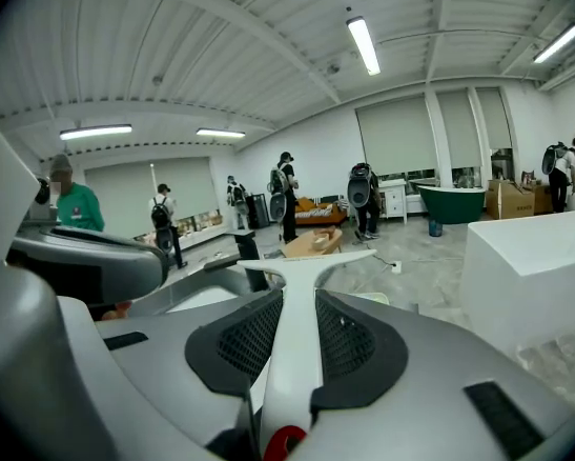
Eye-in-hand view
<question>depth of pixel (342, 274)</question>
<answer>169 cm.</answer>
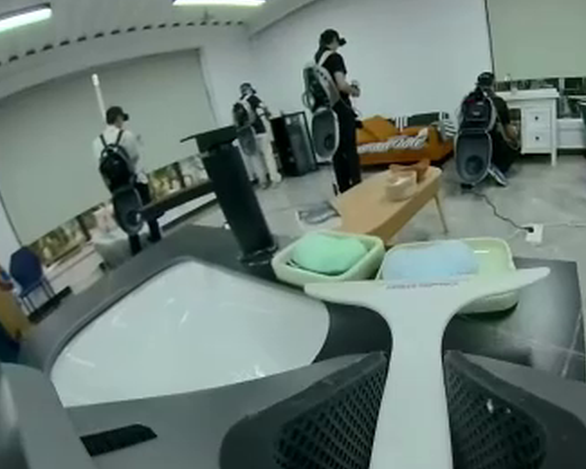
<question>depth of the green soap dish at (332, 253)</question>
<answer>28 cm.</answer>
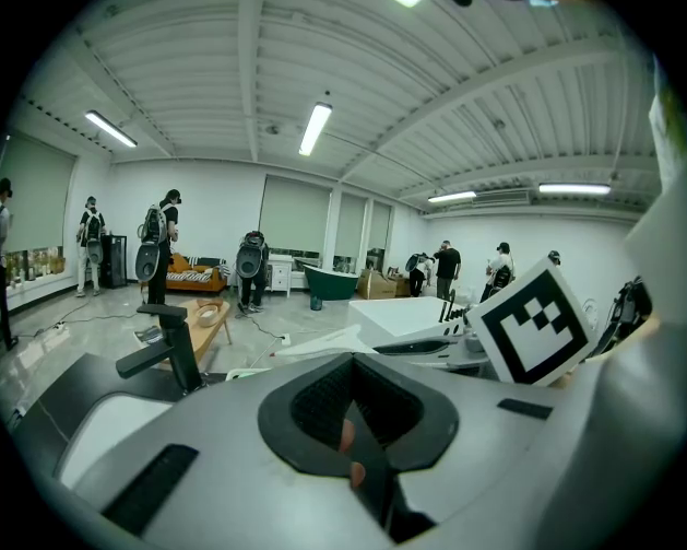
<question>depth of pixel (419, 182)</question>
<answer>318 cm.</answer>
